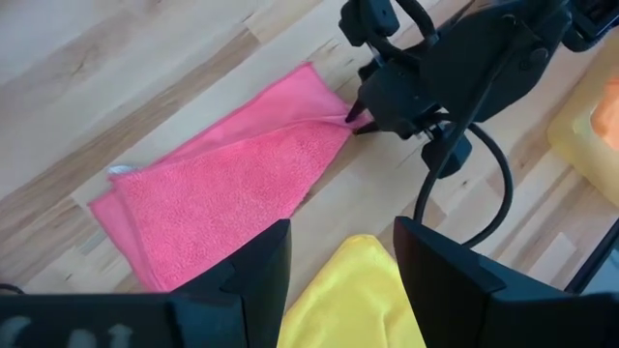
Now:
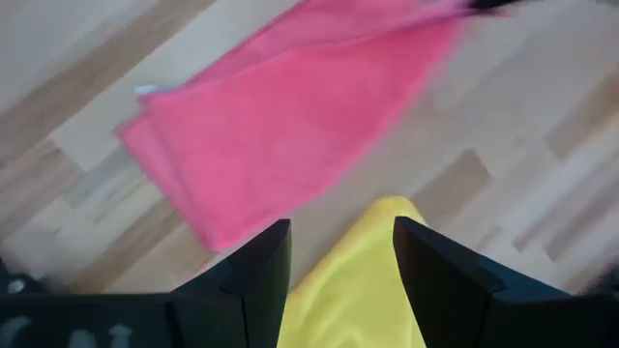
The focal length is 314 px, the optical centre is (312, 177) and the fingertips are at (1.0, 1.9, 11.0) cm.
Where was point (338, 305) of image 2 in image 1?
[320, 335]
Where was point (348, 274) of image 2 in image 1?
[325, 306]
